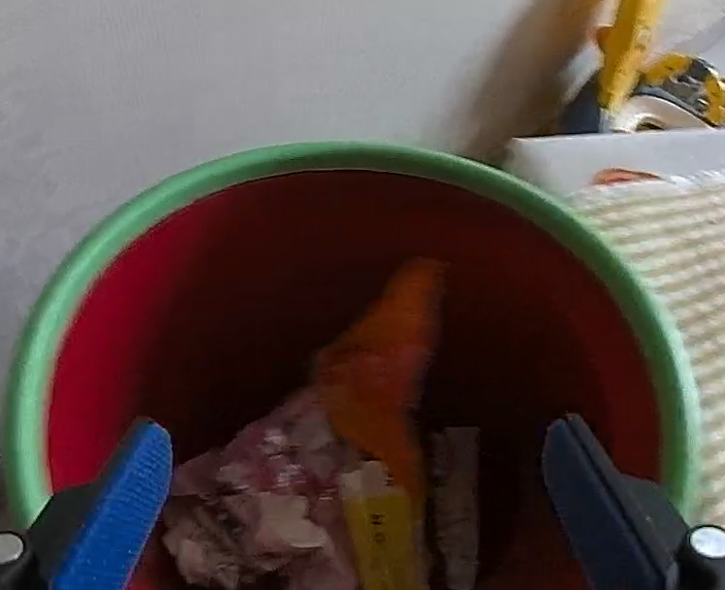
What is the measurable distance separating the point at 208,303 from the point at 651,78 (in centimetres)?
82.7

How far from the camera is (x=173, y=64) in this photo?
360mm

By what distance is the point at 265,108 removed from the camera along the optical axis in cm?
45.4

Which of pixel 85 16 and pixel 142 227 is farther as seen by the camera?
pixel 85 16

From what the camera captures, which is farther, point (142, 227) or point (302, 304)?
point (302, 304)

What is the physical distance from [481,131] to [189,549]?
62.9 centimetres

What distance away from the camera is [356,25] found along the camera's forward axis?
45.0 centimetres

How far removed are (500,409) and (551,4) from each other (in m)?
0.532

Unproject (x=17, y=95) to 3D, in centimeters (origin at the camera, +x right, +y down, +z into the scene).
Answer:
(-20.2, -11.5, 29.4)

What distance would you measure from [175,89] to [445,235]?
22.6 centimetres

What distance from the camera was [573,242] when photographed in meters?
0.234

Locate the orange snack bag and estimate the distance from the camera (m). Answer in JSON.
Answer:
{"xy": [389, 369], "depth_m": 0.284}

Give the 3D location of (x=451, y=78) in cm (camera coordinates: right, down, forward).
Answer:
(9.5, -23.1, 60.4)

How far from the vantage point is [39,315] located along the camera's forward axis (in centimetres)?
18.9

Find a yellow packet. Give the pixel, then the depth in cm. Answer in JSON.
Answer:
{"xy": [389, 551], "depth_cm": 26.6}

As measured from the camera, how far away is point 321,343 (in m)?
0.333

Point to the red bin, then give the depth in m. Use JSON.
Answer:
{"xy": [171, 328], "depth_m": 0.273}

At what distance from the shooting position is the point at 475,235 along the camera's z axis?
0.873 feet

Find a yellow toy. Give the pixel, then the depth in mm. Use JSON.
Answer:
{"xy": [640, 19], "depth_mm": 601}

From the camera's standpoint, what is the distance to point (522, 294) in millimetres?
265

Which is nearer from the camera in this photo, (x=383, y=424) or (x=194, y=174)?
(x=194, y=174)
